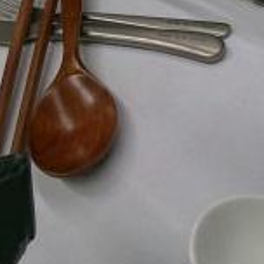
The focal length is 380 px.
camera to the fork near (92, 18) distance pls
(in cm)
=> ~24.6 centimetres
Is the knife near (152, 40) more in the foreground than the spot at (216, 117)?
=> no
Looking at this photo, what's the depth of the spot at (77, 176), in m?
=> ~0.170 metres
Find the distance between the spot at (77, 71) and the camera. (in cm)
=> ~19.8 centimetres
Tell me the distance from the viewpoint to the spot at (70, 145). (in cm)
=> ~16.6 centimetres
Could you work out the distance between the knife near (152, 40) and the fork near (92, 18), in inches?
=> ~2.0 inches
